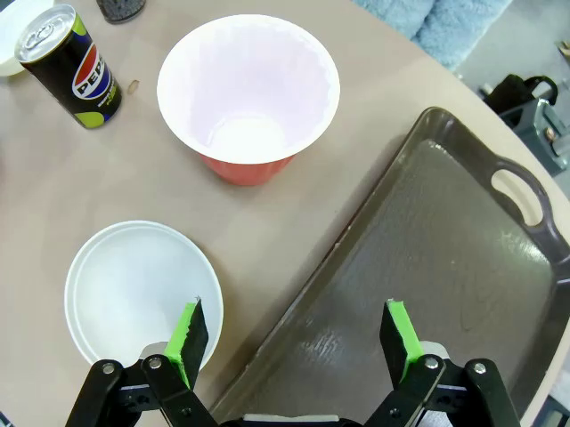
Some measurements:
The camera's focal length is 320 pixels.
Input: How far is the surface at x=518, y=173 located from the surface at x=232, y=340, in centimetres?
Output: 30.0 centimetres
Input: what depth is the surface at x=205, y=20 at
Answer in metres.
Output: 0.278 metres
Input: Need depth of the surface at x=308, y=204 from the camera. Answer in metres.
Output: 0.257 metres
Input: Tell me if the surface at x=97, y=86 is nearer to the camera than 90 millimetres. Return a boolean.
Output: false
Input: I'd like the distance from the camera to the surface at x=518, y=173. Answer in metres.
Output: 0.253 metres
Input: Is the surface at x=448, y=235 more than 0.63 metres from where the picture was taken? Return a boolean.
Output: false
